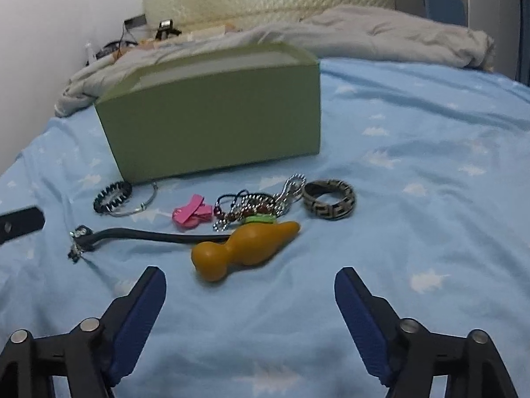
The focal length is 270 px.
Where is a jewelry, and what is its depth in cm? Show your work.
Location: (334, 211)
Edge pixels: (302, 199), (356, 199)
Size in pixels = 356 - 302 = 54 px
Physical size ≈ 4.6 cm
Depth = focal length · physical size / size in pixels = 270 · 4.6 / 54 = 23.0 cm
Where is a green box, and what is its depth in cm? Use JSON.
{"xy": [246, 104], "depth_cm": 25.8}
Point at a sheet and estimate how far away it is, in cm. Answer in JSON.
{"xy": [473, 225], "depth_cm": 17.3}
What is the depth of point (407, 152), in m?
0.270
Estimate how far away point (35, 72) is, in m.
0.955
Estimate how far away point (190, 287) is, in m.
0.178
